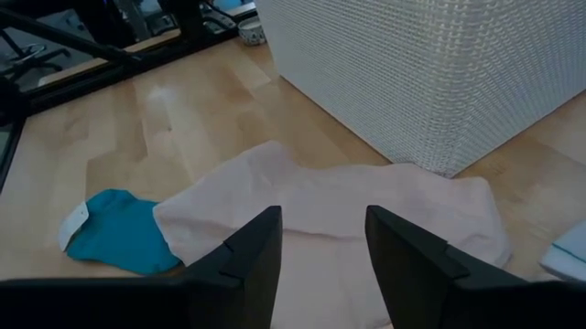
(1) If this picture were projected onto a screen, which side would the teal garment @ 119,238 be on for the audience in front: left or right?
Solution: left
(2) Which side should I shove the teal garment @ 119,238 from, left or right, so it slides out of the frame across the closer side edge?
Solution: right
